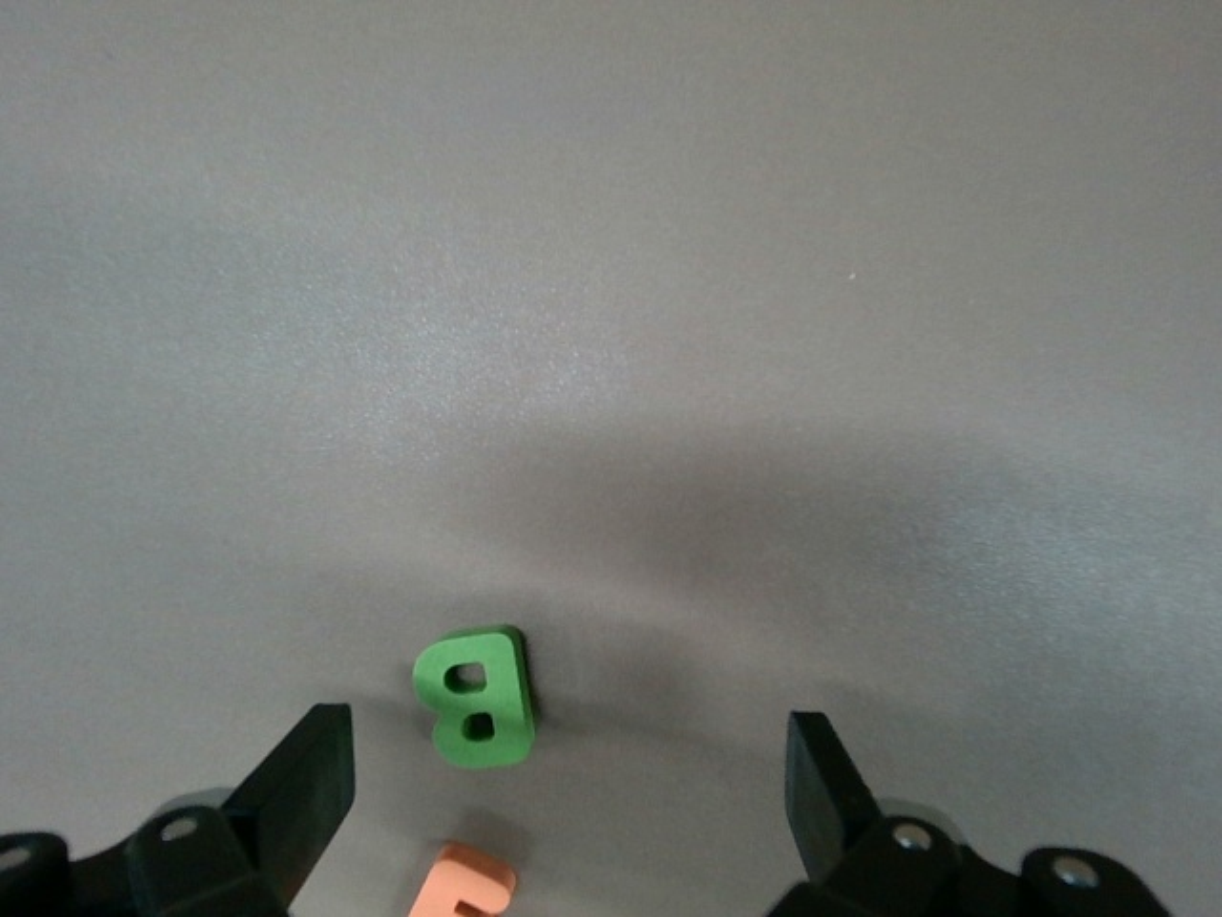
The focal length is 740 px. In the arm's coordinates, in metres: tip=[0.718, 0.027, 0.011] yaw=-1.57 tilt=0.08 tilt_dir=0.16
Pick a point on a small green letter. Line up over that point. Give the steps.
Small green letter: pixel (468, 677)
Spot straight below the gripper: (575, 723)
Gap right in the picture ≈ -0.025 m
Gap up in the picture ≈ 0.012 m
Picture right, in the arm's axes = (cos(yaw), sin(yaw)) = (cos(-1.57), sin(-1.57)) = (0.001, -1.000)
Picture up, in the arm's axes = (-sin(yaw), cos(yaw)) = (1.000, 0.001)
Move = gap right · picture right + gap up · picture up = -0.025 · (0.001, -1.000) + 0.012 · (1.000, 0.001) = (0.012, 0.025) m
Target = tip + move = (0.718, 0.027) + (0.012, 0.025) = (0.730, 0.052) m
Distance to move = √(0.012² + 0.025²) = 0.028 m
Lined up already (within 0.02 m)? 0.028 ≥ 0.02, so no
